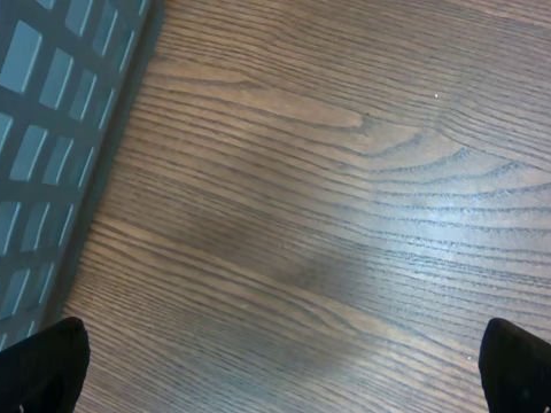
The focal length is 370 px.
Input: the surface at (178, 160) further from lens than the surface at (525, 340)
Output: yes
Input: the surface at (47, 20) further from lens than the surface at (229, 386)
Output: no
Input: the surface at (529, 174) further from lens than the surface at (40, 340)
Output: yes
Input: What's the z-distance of the surface at (304, 87) from the camera? Use cm. Just the number.
Output: 25.6
Input: In three-dimensional space, how far apart are the surface at (178, 160) and the surface at (304, 87)? Use cm. Just the number.
Output: 10.1
Input: How much is the distance from the surface at (47, 20) to the surface at (229, 386)? Use cm. Just the number.
Output: 22.9
